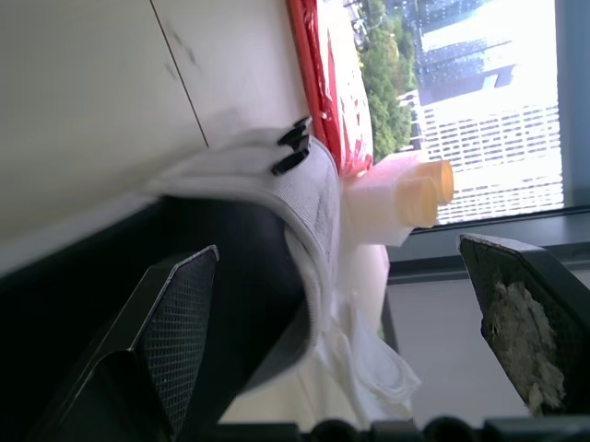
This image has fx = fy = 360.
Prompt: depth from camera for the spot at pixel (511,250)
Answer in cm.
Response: 7.6

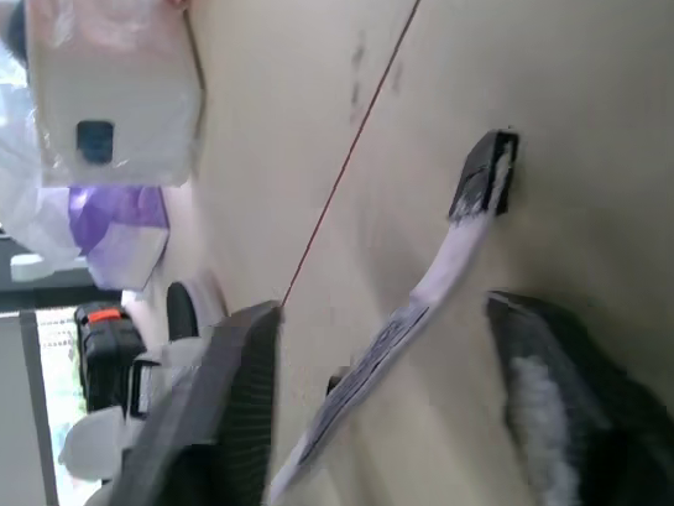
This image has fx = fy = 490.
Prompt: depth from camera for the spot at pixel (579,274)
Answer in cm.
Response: 8.2

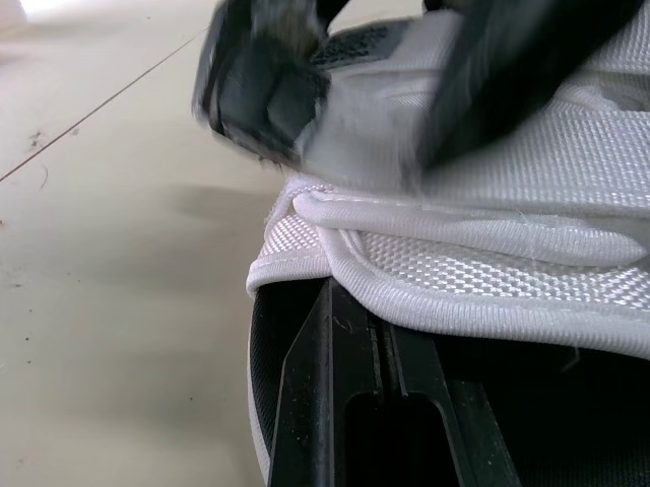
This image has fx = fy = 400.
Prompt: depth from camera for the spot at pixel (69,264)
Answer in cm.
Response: 15.2

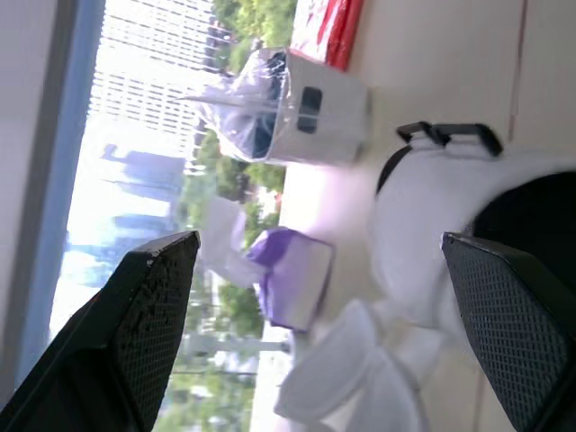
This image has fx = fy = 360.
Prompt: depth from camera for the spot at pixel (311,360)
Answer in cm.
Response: 29.4

